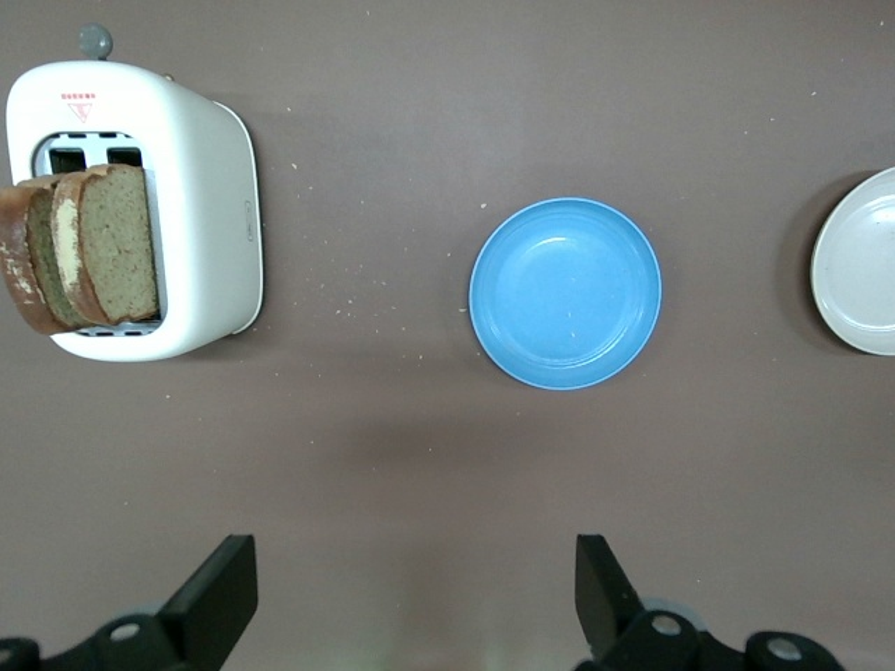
[request] Would you mind estimating how wide the blue plate at (x=567, y=280) is? Tell me briefly.
[reply] About 7.8 in, judging by the image.
[request] What's the real length of the slice at (x=101, y=213), longest dimension? Tell me briefly.
[reply] I'd put the slice at (x=101, y=213) at 4.1 in.
